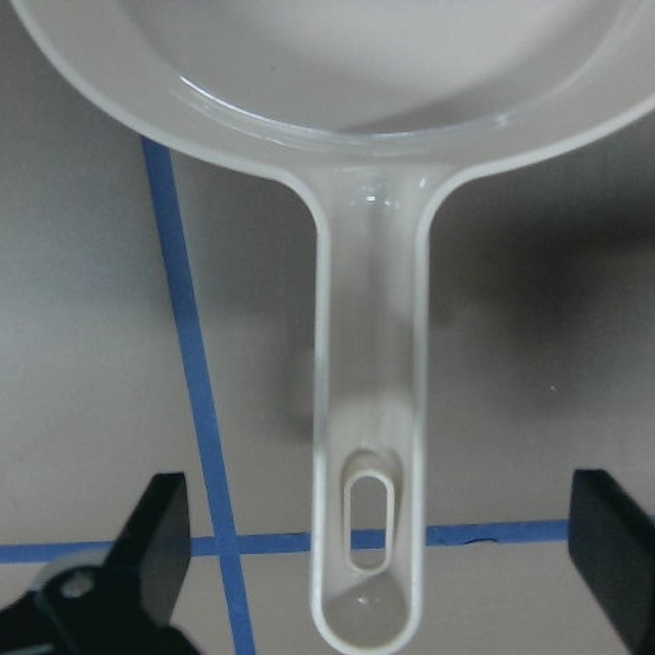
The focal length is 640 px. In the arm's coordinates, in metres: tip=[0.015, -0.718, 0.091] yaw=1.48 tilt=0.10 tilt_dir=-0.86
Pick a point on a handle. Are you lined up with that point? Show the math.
Handle: pixel (371, 214)
Where the gripper would land: (380, 449)
Gap right in the picture ≈ -0.003 m
Gap up in the picture ≈ 0.062 m
Picture right, in the arm's axes = (cos(yaw), sin(yaw)) = (cos(1.48), sin(1.48)) = (0.091, 0.996)
Picture up, in the arm's axes = (-sin(yaw), cos(yaw)) = (-0.996, 0.091)
Move = gap right · picture right + gap up · picture up = -0.003 · (0.091, 0.996) + 0.062 · (-0.996, 0.091) = (-0.062, 0.003) m
Target = tip + move = (0.015, -0.718) + (-0.062, 0.003) = (-0.047, -0.715) m
Length of the move = √((-0.062)² + 0.003²) = 0.062 m
Lined up (within 0.02 m)? 0.062 ≥ 0.02, so no
